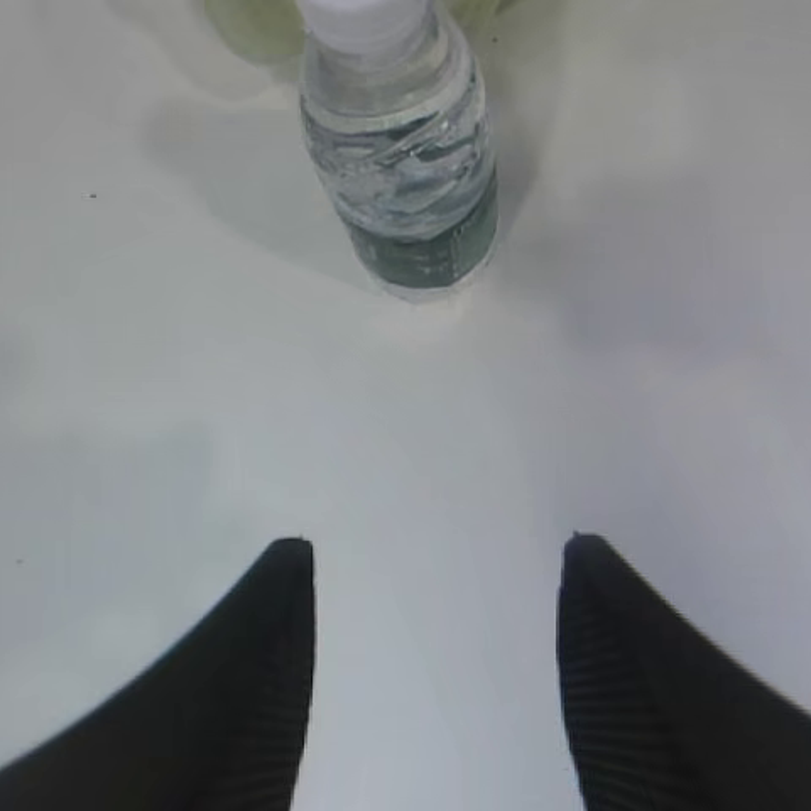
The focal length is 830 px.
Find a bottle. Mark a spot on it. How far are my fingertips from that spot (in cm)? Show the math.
Where the fingertips would meet: pixel (436, 597), depth ≈ 12.0 cm
Bottle: pixel (397, 152), depth ≈ 22.9 cm
Forward = object depth − fingertip depth = 22.9 − 12.0 = 10.9 cm
Right of the fingertips ≈ -0.8 cm
Down from the fingertips ≈ -9.4 cm
Straight-line distance = √(forward² + right² + down²) = √(10.9² + (-0.8)² + (-9.4)²) = 14.4 cm
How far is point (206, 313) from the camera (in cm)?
36.1
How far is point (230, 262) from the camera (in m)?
0.365
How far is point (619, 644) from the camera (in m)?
0.090
